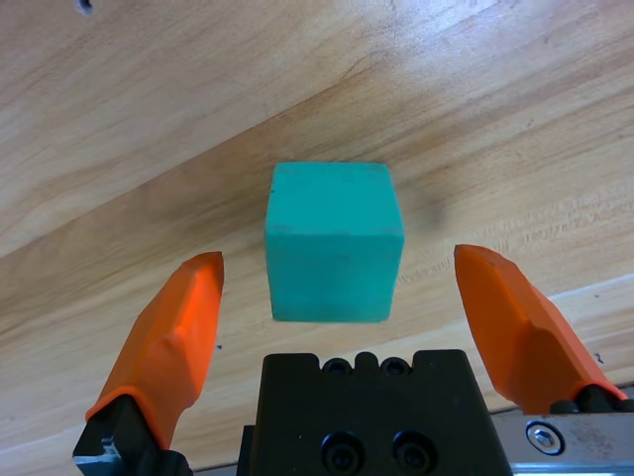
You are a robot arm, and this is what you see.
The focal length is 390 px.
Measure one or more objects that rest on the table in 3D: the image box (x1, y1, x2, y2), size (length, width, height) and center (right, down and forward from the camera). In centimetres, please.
teal cube: [265, 163, 404, 322], [3.9, 3.9, 4.1], [0.5, 0.0, 13.6] cm

